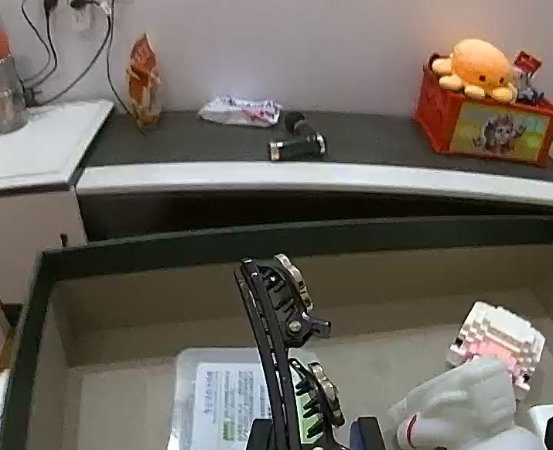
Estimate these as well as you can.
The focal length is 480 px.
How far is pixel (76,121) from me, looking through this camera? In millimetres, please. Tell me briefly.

Around 1098 mm.

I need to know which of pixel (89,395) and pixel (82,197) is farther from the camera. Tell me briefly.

Probably pixel (82,197).

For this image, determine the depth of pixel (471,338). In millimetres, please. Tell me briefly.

Around 209 mm.

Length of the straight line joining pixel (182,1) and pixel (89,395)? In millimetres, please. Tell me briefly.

It's about 1083 mm.

